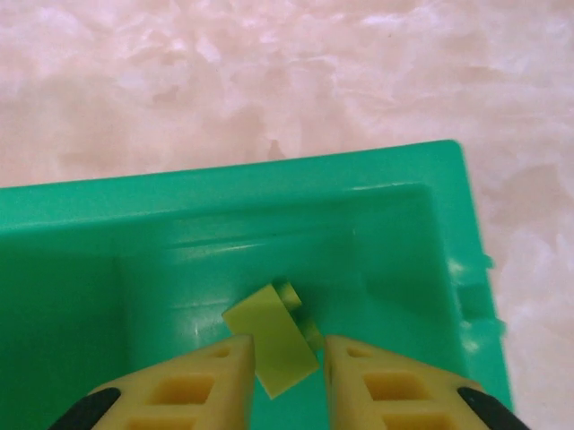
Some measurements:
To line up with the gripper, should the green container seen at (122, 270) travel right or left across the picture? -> right
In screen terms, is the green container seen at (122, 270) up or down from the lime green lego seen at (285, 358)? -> up
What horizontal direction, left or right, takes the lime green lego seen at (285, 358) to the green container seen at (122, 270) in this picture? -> left
